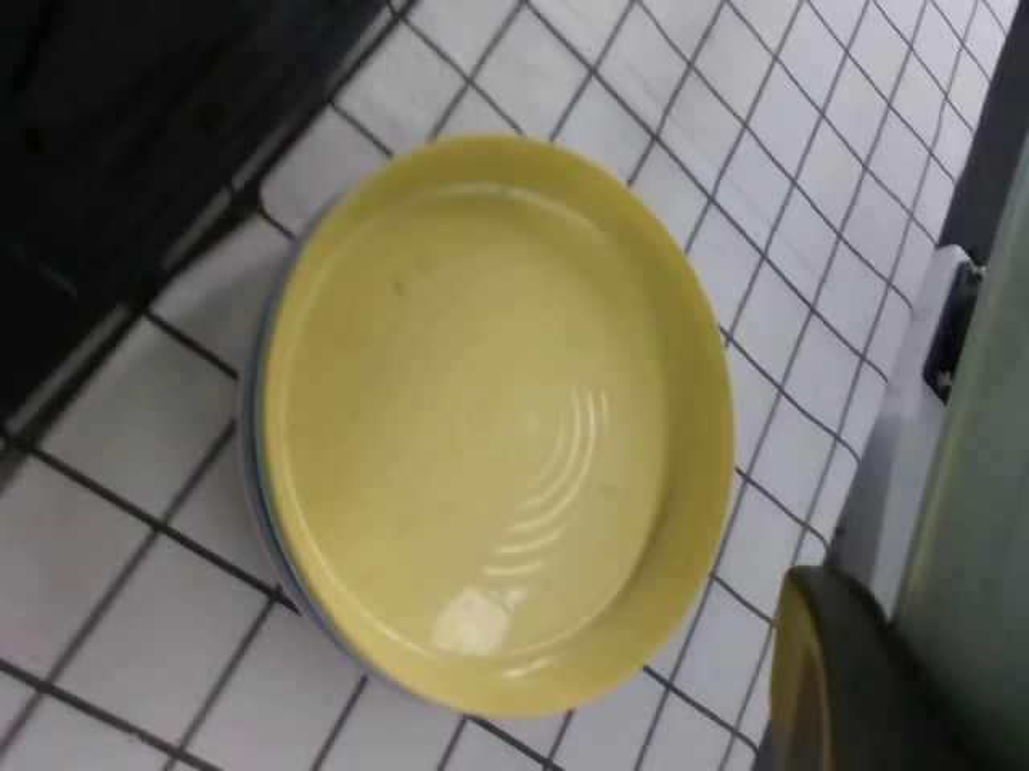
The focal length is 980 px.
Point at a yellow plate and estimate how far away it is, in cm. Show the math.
Position in the image: (491, 426)
Endpoints: (489, 135), (489, 715)
Span in the image = 715 - 135 = 580 px
Physical span ≈ 18.9 cm
Distance = focal length × physical span / span in the image = 980 × 18.9 / 580 = 31.9 cm
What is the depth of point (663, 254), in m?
0.373
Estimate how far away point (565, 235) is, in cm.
36.8
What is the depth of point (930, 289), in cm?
58.9
